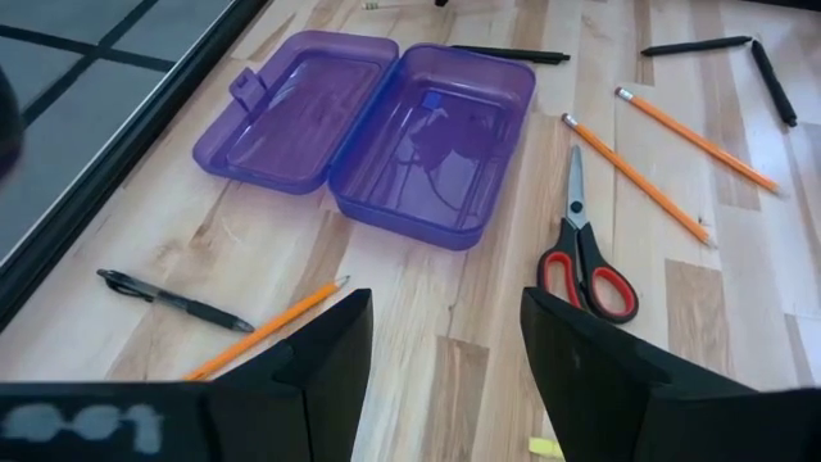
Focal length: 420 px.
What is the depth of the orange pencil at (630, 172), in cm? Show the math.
Actual size ≈ 18.5 cm
Endpoints: (564, 114), (714, 245)
Apparent size = √((714 − 564)² + (245 − 114)²) = 199 px
Distance = focal length × actual size ÷ apparent size = 420 × 18.5 ÷ 199 = 39.0 cm
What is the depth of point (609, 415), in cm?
6.8
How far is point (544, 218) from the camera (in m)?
0.369
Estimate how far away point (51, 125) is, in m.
1.569
